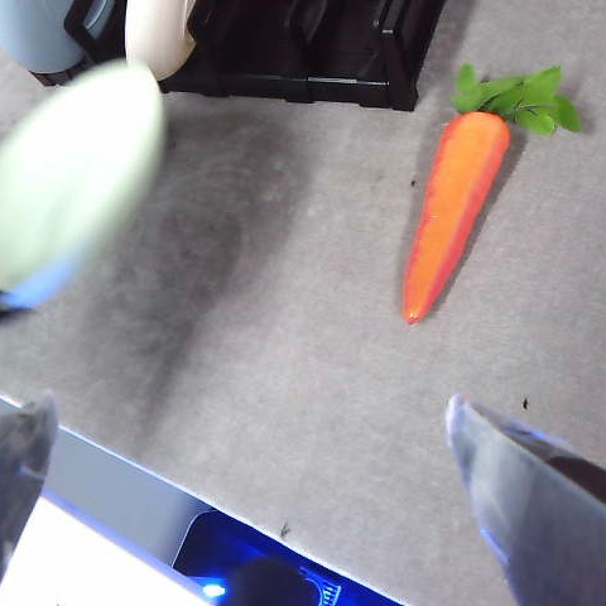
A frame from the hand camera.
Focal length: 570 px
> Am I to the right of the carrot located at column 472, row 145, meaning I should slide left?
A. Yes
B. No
B
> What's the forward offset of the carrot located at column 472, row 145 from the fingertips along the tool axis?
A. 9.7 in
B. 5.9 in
A
